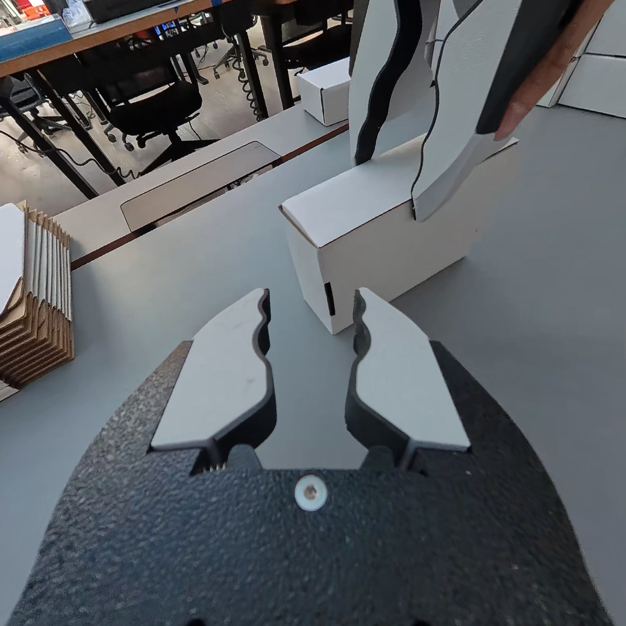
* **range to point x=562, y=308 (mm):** 213
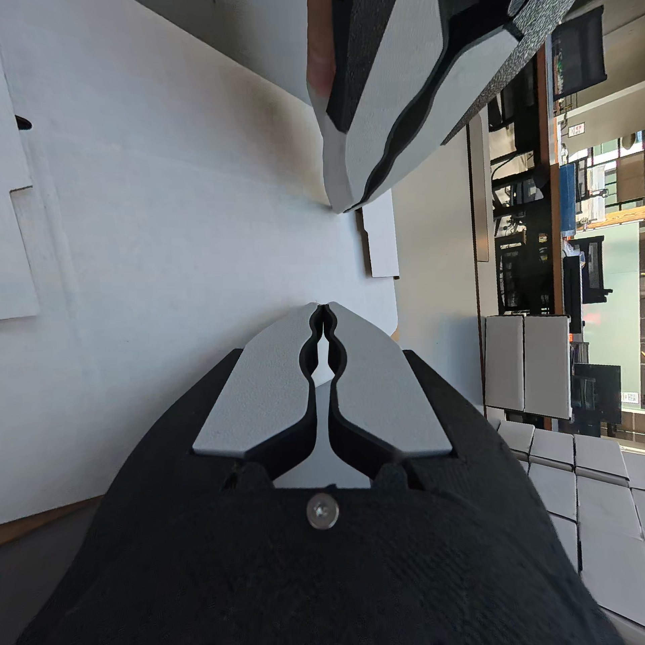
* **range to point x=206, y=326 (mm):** 108
